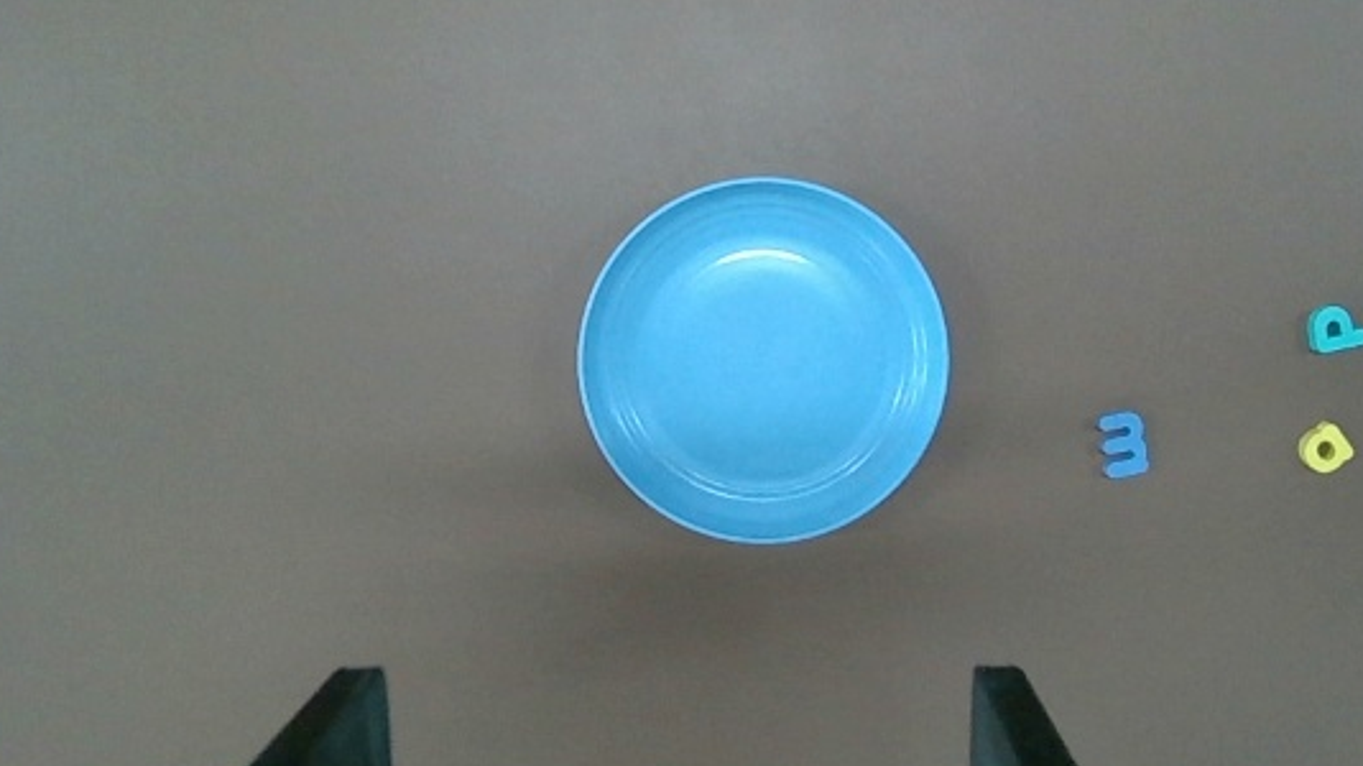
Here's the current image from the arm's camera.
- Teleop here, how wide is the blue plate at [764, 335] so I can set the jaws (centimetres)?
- Looks like 19.9 centimetres.
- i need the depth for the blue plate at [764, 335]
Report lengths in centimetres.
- About 55.0 centimetres.
